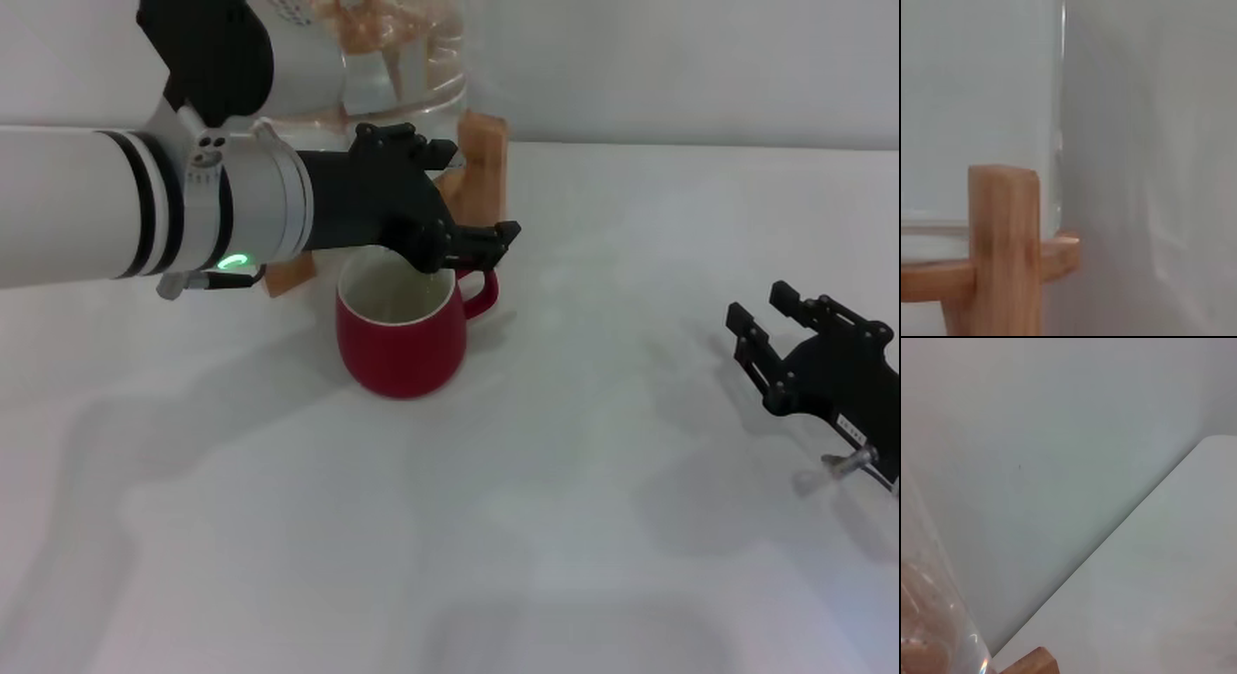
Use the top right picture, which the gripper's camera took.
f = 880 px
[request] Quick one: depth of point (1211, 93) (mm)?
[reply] 463
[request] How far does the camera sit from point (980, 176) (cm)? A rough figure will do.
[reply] 36
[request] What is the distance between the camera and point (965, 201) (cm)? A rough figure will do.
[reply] 37
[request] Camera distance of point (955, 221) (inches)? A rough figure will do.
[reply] 15
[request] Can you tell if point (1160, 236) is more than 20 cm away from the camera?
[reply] yes
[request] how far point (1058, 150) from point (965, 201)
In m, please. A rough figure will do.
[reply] 0.06
